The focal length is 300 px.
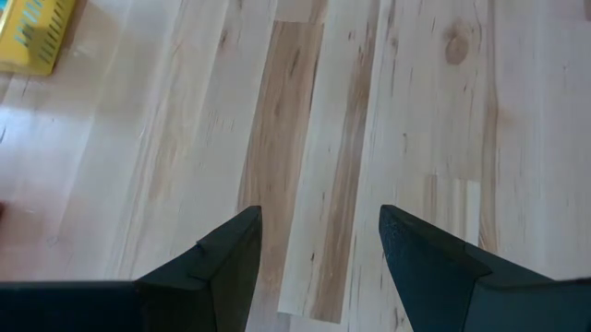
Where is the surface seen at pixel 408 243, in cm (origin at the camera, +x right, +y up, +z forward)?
(3.1, -2.1, 8.4)

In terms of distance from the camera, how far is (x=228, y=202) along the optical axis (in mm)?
227

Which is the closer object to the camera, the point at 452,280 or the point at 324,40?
the point at 452,280

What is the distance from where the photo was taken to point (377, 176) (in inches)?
8.83

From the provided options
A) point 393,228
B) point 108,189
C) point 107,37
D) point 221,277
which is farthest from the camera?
point 107,37

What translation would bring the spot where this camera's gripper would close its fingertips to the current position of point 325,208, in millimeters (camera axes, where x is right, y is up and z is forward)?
(11, -11, 112)

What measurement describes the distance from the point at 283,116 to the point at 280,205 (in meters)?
0.070

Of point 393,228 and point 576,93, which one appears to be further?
point 576,93

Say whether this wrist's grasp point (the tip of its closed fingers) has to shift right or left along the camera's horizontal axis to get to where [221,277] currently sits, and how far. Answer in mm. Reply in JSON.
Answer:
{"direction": "left", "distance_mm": 26}

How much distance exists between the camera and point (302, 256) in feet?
0.707

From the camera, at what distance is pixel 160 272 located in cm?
6.1

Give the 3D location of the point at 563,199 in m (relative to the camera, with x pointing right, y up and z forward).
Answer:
(0.191, -0.022, 0.212)

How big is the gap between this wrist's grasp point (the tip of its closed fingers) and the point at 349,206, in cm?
11.5

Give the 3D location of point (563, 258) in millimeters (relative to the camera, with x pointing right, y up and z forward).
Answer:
(184, -62, 204)

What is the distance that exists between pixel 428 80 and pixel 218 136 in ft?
0.570

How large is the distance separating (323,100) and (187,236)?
0.149m

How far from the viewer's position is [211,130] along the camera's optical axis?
240 millimetres

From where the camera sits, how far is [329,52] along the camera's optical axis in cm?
24.9

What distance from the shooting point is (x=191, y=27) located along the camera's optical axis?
0.861ft

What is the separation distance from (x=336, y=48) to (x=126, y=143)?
0.190m

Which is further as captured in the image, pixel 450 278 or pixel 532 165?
pixel 532 165

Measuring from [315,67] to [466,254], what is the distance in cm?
20.8

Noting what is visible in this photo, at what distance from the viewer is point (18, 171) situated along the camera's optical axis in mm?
243

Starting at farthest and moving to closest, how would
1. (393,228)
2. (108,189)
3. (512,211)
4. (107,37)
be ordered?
(107,37), (108,189), (512,211), (393,228)

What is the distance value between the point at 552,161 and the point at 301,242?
0.638ft

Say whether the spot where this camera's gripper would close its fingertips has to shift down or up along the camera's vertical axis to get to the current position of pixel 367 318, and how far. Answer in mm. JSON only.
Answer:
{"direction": "down", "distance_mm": 84}

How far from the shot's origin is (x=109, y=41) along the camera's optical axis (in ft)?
0.869
